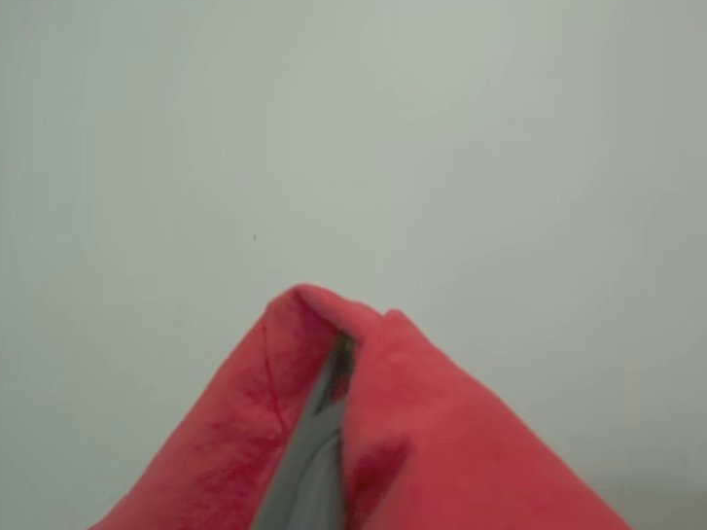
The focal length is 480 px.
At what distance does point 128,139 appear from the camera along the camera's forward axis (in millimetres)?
658

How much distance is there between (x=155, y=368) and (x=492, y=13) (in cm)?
71.4

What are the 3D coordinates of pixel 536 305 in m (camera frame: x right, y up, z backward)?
(0.302, -0.068, -0.772)

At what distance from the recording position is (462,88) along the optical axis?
71.5cm

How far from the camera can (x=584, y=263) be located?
2.536 feet

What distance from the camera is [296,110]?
68.7 centimetres

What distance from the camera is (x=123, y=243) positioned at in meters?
0.671

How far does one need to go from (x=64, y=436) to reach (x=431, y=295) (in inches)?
23.08

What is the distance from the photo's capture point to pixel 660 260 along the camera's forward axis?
0.790m

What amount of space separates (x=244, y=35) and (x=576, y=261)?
0.602 meters

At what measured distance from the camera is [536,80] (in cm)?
72.9

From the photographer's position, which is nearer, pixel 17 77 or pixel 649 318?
pixel 17 77

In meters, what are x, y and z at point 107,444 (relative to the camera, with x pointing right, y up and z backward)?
(-0.369, -0.269, -0.695)

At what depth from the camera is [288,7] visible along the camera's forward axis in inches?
26.40

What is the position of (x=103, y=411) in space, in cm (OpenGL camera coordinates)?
(-36.8, -21.6, -68.8)

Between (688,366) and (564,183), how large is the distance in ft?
1.404

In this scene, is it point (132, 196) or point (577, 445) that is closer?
point (132, 196)

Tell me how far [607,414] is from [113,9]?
3.231 ft

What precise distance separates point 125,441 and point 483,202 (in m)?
0.655

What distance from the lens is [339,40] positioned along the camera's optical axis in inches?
26.95
